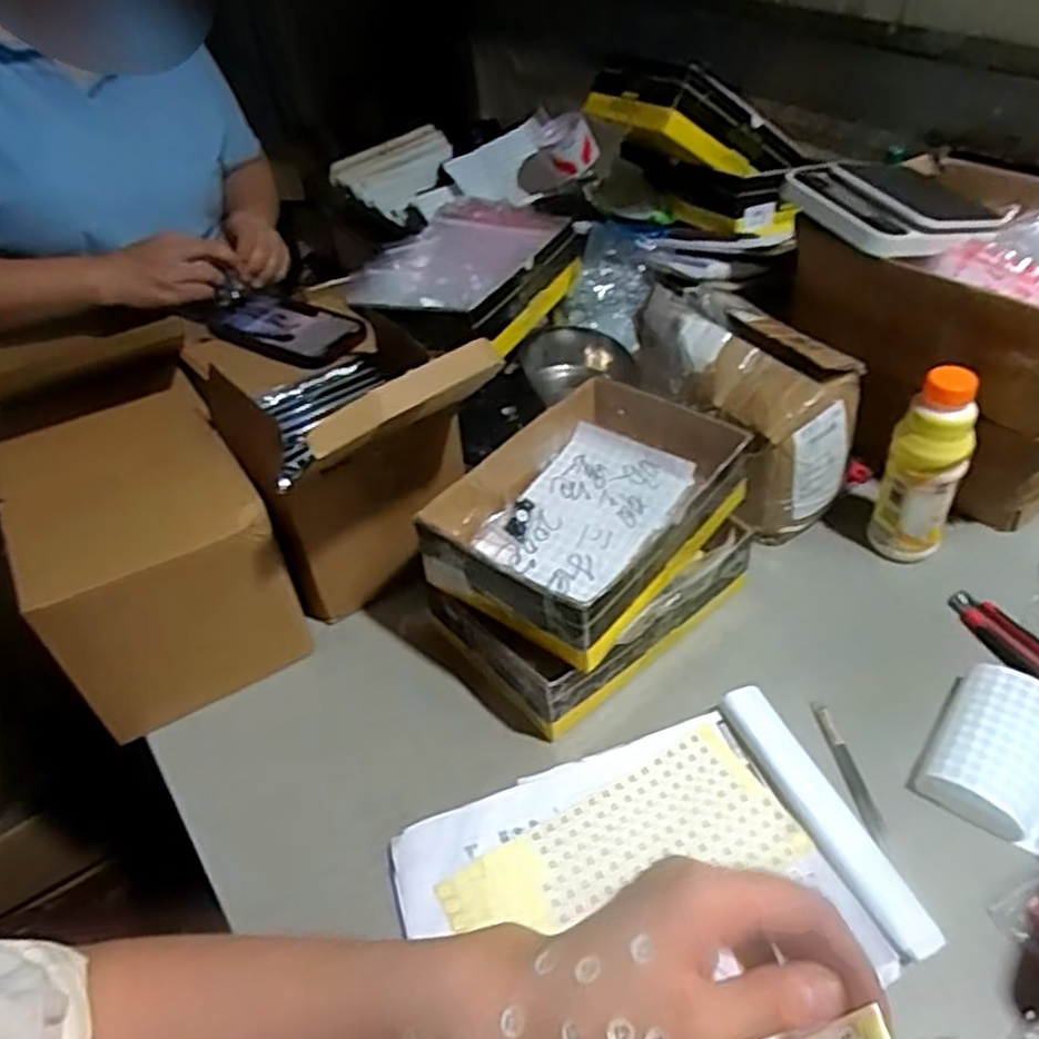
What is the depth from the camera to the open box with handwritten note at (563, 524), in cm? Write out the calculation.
Edges: (679, 403), (487, 615)
Real size across the view: about 24.6 cm
Size in pixels = sqrt((679 - 487)^2 + (615 - 403)^2) = 286 px
Focal length: about 790 px
Distance from the camera = focal length * real size / size in pixels = 790 * 24.6 / 286 = 68.0 cm
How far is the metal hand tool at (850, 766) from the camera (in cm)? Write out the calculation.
Edges: (817, 703), (883, 843)
Real size across the view: about 12.0 cm
Size in pixels = sqrt((883 - 817)^2 + (843 - 703)^2) = 155 px
Distance from the camera = focal length * real size / size in pixels = 790 * 12.0 / 155 = 61.2 cm
